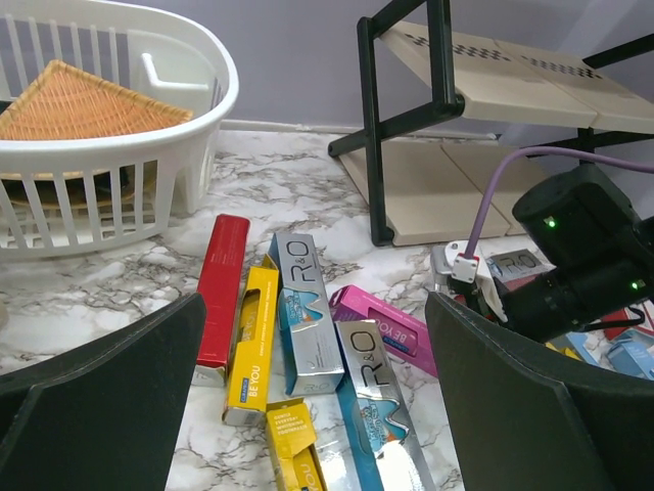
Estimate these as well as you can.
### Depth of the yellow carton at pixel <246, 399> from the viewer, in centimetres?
34.2cm

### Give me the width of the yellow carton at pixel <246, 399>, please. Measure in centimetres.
3.5cm

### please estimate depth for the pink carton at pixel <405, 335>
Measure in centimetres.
44.1cm

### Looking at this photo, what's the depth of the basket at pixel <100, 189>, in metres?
0.382m

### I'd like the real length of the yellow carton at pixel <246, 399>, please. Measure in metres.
0.161m

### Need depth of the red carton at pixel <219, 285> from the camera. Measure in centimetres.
40.1cm

